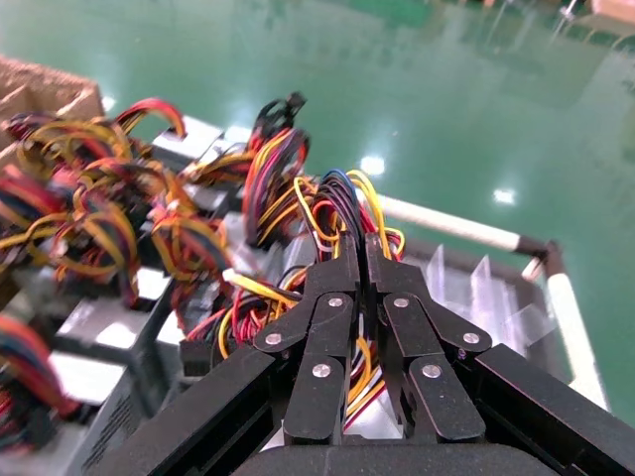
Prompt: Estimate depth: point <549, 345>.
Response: 672 mm

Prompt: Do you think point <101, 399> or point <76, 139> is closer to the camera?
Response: point <101, 399>

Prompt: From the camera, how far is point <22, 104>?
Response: 609 mm

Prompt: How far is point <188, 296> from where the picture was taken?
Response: 403 mm

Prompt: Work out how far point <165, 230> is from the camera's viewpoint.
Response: 351 mm

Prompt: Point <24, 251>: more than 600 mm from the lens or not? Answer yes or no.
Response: no

